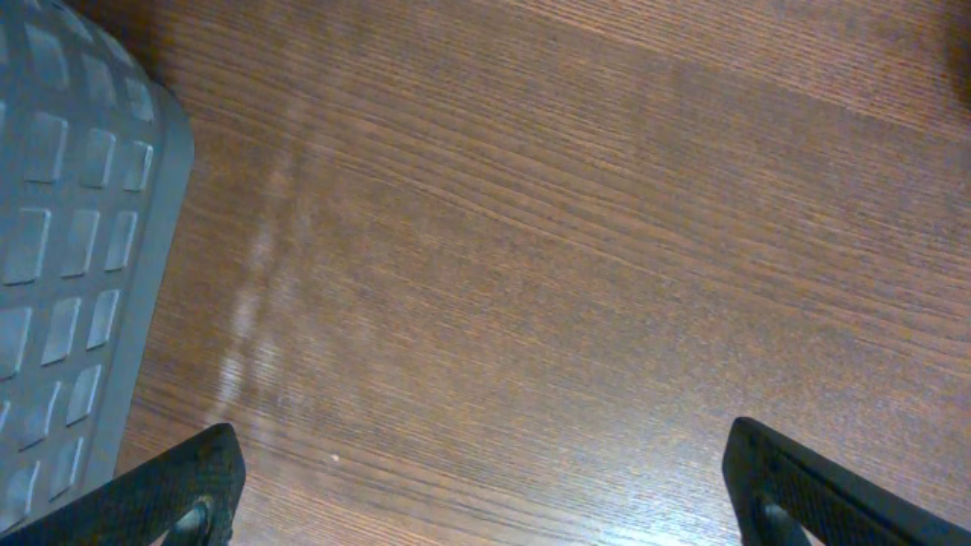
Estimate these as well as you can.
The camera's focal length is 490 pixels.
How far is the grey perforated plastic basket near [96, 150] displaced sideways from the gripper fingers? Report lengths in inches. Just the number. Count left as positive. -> 5.8
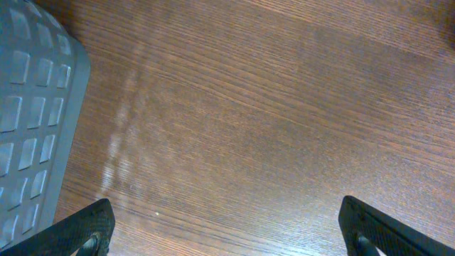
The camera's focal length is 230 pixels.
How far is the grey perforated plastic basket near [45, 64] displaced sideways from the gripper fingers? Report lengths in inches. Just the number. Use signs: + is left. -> 5.8
